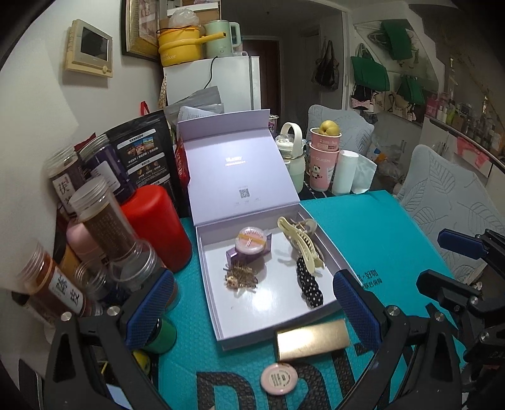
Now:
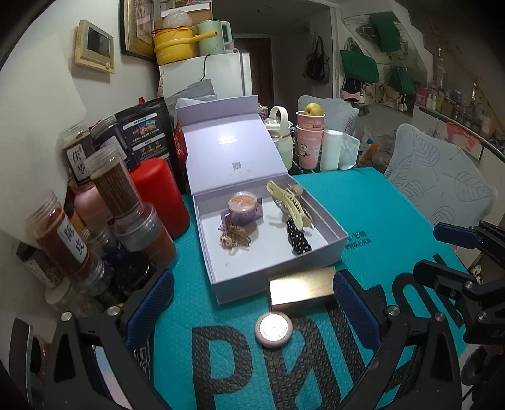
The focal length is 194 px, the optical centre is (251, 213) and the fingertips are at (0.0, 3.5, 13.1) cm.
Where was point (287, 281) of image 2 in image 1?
[295, 333]
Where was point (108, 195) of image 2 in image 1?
[99, 239]
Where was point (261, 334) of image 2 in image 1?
[266, 385]
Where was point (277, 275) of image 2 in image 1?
[286, 329]
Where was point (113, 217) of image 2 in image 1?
[107, 256]
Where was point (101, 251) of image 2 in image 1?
[98, 294]
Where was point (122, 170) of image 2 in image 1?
[114, 212]
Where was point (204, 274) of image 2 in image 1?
[208, 317]
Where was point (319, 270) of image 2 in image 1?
[329, 323]
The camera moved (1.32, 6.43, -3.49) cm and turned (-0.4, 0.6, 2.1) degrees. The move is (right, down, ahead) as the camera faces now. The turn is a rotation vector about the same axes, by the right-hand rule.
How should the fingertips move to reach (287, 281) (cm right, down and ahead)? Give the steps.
In image 1: (295, 333)
Lens distortion: too large to triangulate
Depth by eye ≈ 25.0 cm
Right of the camera ≈ 4.9 cm
Down from the camera ≈ 9.3 cm
From the fingertips = (right, down, depth) - fingertips = (4.9, 9.3, 25.0) - (0.0, 3.5, 13.1) = (4.9, 5.8, 11.9) cm
Between the fingers? no
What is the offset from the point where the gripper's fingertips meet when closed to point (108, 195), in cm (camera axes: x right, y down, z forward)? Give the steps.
In image 1: (99, 239)
Lens distortion: too large to triangulate
Depth by eye ≈ 22.1 cm
Right of the camera ≈ -20.5 cm
Down from the camera ≈ -2.6 cm
From the fingertips = (right, down, depth) - fingertips = (-20.5, -2.6, 22.1) - (0.0, 3.5, 13.1) = (-20.5, -6.1, 9.0) cm
Between the fingers? no
